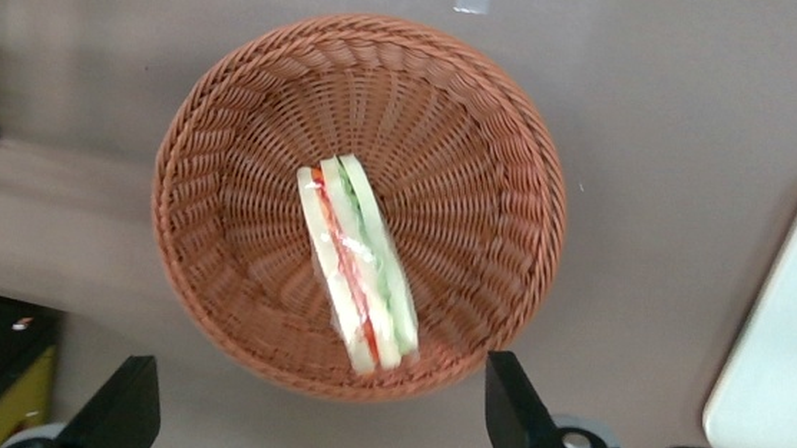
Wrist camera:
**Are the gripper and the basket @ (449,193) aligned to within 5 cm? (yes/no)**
No

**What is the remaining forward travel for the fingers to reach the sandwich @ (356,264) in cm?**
20.2 cm

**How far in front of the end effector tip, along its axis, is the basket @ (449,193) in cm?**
26.7 cm

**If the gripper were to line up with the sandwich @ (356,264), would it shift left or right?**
Right

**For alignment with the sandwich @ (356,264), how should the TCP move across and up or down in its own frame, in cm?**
1.1 cm to the right / 5.2 cm down

